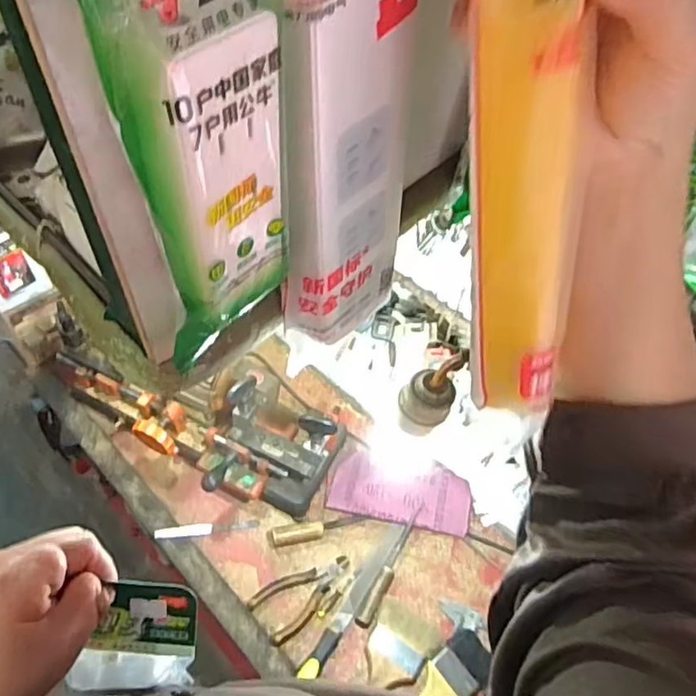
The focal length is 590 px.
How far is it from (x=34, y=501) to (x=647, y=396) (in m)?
1.615

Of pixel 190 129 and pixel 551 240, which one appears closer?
pixel 190 129

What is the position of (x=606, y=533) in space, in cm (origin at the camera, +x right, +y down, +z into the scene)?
(12.7, 9.5, 32.5)

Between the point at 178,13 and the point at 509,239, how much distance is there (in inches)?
5.45

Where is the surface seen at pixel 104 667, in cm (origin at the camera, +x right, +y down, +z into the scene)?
(-15.6, 20.4, 35.5)

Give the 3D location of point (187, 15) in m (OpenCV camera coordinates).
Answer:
(-0.043, -0.087, 0.149)

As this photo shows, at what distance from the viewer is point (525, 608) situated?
1.078ft

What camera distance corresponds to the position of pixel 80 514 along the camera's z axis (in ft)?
4.953

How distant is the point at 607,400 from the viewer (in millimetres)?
311

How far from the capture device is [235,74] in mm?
169

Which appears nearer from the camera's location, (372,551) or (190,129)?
(190,129)

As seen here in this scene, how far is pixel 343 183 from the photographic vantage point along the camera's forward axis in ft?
0.811

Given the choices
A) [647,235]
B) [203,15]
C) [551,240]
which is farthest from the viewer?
[647,235]

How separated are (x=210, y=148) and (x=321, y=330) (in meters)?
0.140

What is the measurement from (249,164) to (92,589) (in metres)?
0.250

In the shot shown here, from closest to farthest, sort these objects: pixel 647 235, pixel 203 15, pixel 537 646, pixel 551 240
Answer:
1. pixel 203 15
2. pixel 551 240
3. pixel 647 235
4. pixel 537 646

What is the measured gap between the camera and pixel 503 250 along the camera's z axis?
23.2cm

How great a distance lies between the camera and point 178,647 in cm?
33.9

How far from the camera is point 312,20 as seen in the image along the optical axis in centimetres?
18.7

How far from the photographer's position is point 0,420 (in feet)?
5.355

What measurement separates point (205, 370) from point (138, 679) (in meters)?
0.219

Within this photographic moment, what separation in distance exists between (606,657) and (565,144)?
22.4 centimetres
